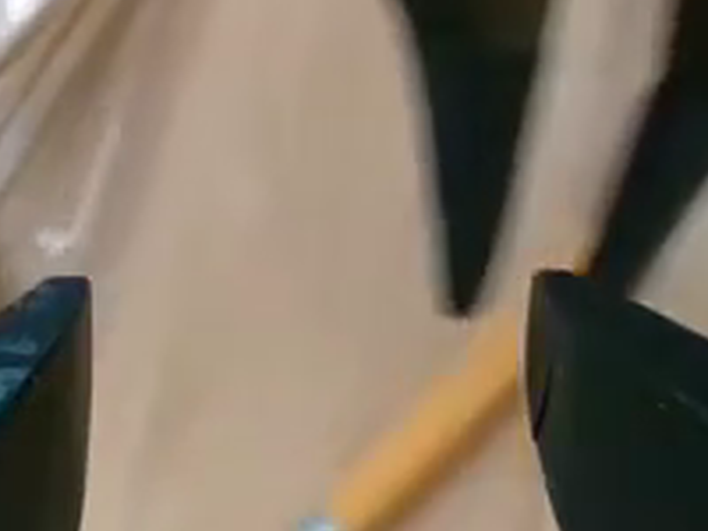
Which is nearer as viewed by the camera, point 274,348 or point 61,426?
point 61,426

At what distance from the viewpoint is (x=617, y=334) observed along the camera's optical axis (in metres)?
0.09

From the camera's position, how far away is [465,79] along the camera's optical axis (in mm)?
207

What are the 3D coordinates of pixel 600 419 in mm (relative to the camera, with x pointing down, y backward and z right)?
(11, -93, 18)

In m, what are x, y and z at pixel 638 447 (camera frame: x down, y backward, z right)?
(0.013, -0.087, 0.020)

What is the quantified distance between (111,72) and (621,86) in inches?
7.19

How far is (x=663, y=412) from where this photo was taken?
0.273 ft

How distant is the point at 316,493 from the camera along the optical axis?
296 mm

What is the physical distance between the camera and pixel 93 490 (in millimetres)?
326

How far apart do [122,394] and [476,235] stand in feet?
0.50

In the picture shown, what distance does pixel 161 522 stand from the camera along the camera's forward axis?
31.1 cm

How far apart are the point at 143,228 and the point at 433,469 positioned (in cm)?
13.0

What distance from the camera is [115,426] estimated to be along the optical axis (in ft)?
1.09

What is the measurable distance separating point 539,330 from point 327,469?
0.20 meters

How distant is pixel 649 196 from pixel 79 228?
8.75 inches

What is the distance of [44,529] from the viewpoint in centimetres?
8.7

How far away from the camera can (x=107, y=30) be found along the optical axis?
41.2cm

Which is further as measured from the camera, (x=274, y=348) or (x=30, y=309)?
(x=274, y=348)

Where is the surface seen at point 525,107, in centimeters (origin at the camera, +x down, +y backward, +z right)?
(-3.0, -22.4, 3.2)

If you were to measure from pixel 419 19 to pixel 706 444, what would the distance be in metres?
0.14
